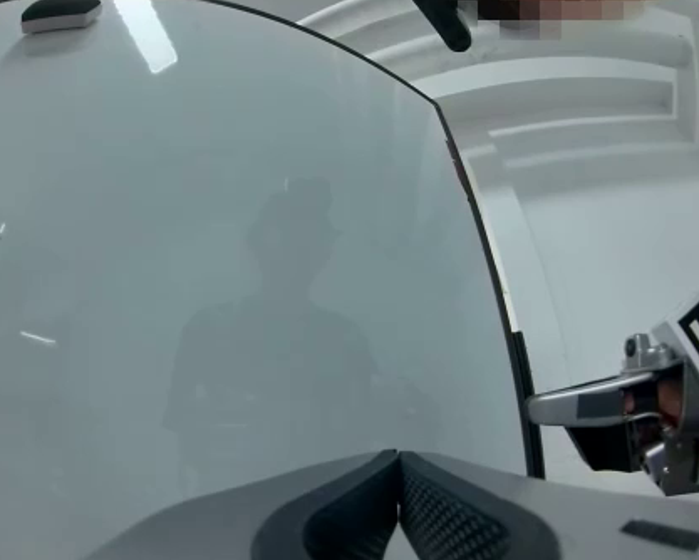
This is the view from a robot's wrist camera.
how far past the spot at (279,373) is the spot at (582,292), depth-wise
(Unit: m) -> The depth offset of the spot at (582,292) relative to the spot at (279,373) is 0.352 m.
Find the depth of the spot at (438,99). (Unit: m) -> The estimated depth of the spot at (438,99) from the camera is 0.836 m.
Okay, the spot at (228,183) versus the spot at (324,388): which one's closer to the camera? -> Looking at the spot at (228,183) and the spot at (324,388), the camera sits closer to the spot at (324,388).
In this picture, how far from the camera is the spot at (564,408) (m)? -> The spot at (564,408) appears at a camera distance of 0.132 m.
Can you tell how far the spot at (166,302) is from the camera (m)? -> The spot at (166,302) has a depth from the camera of 0.152 m.
